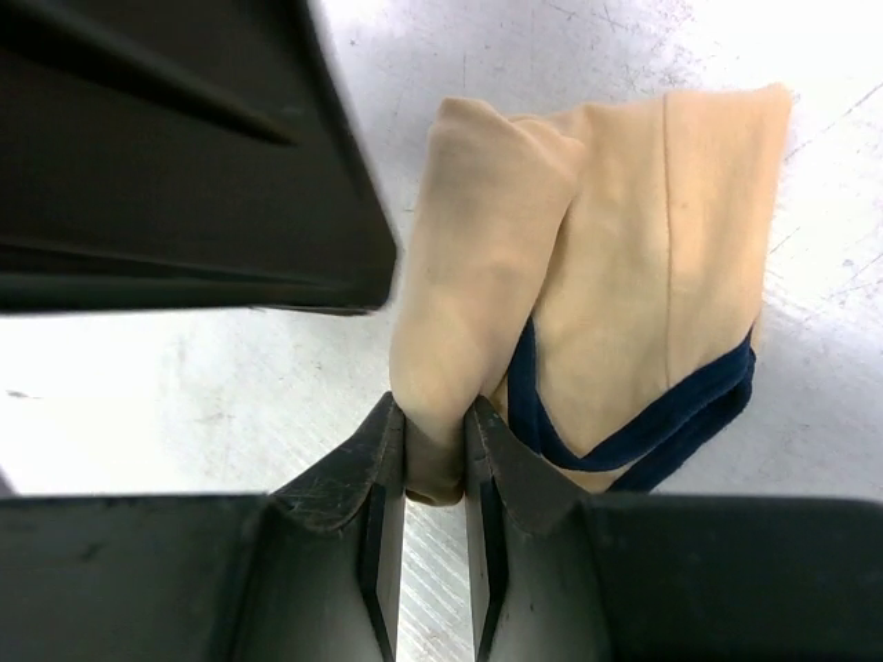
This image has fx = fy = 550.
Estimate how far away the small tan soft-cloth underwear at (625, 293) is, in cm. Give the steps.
True size ≈ 8.1 cm
Edges: (403, 303), (762, 288)
Apparent size = sqrt((762 - 403)^2 + (303 - 288)^2) = 359 px
Distance from the camera = focal length * true size / apparent size = 550 * 8.1 / 359 = 12.4 cm
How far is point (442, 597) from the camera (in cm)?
16.0
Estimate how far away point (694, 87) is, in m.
0.132
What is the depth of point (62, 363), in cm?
23.4
